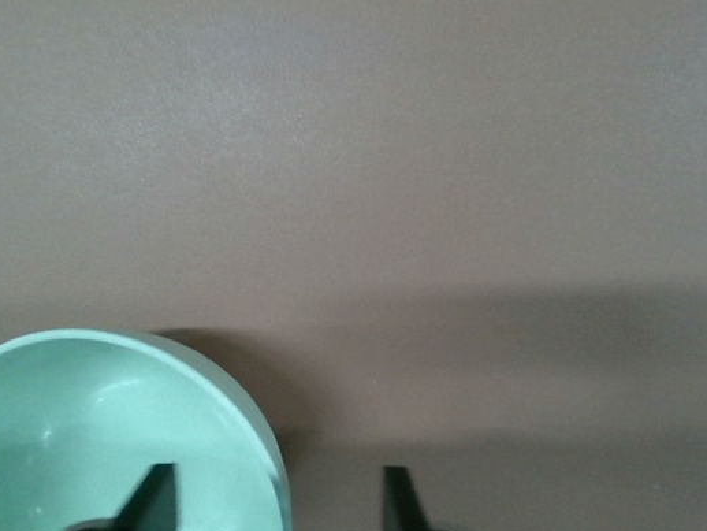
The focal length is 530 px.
(1) Robot, how far forward along the gripper's axis is the green bowl at [55, 433] from your fingertips?
a) 3.0 cm
b) 5.0 cm
Solution: b
(2) Does the direction the gripper faces take it within 4.1 cm of the green bowl at [55, 433]?
a) Yes
b) No
Solution: b
